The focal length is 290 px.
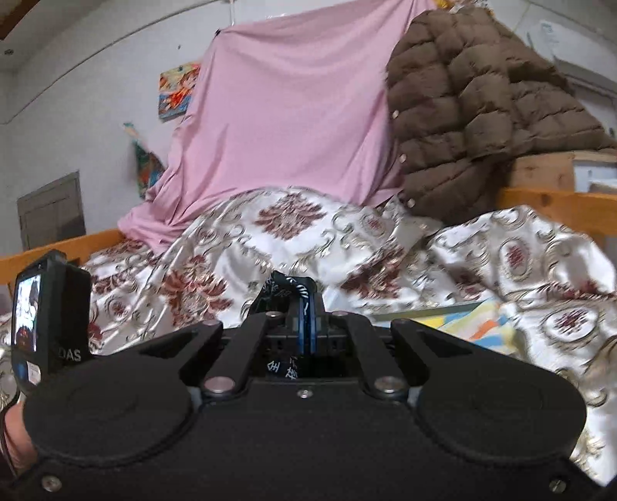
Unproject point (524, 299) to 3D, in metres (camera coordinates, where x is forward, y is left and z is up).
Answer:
(0.334, -0.305, -0.076)

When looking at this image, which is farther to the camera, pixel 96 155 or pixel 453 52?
pixel 96 155

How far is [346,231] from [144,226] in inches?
25.43

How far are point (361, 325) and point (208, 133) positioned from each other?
43.93 inches

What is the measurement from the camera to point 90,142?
118.3cm

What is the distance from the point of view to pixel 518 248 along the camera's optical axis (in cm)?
37.9

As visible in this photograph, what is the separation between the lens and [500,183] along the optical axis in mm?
526

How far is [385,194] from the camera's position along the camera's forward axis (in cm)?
102.9

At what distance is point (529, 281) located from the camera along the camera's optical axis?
1.102 ft

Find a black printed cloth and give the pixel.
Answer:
(287,291)

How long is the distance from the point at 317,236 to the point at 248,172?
0.49 metres

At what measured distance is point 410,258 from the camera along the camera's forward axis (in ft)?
1.93

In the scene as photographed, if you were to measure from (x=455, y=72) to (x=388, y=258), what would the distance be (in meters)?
0.47

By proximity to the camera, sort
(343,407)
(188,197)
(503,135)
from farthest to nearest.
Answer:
(188,197) > (503,135) > (343,407)

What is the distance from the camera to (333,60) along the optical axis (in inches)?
38.25

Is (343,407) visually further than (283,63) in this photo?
No

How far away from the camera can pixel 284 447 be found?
1.64 inches

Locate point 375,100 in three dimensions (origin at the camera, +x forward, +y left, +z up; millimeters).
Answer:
(963, -227, 544)
